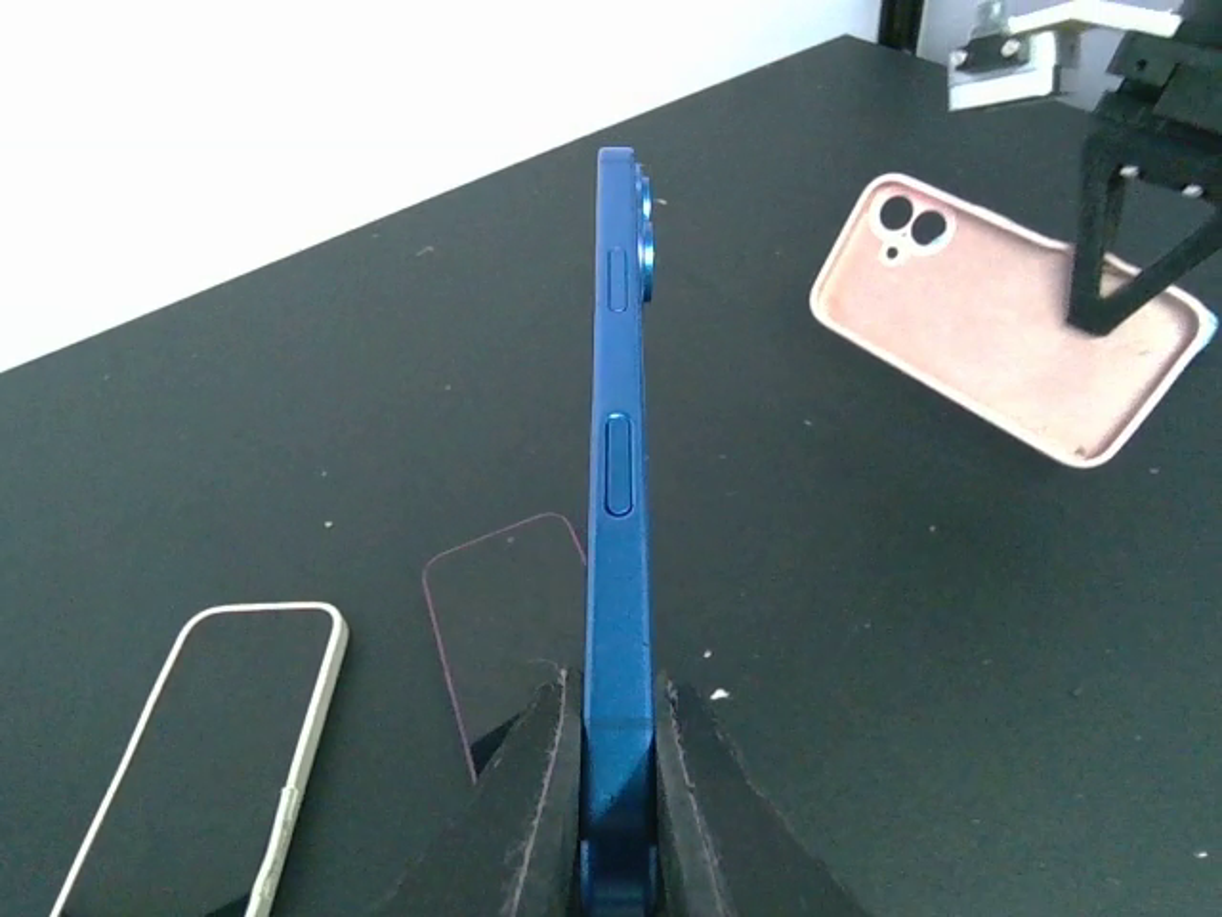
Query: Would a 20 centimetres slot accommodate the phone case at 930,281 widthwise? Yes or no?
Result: yes
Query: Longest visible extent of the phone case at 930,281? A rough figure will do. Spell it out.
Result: fifteen centimetres
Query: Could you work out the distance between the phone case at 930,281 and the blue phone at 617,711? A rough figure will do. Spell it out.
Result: thirty-two centimetres
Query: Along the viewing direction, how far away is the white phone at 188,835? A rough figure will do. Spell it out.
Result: twenty-seven centimetres
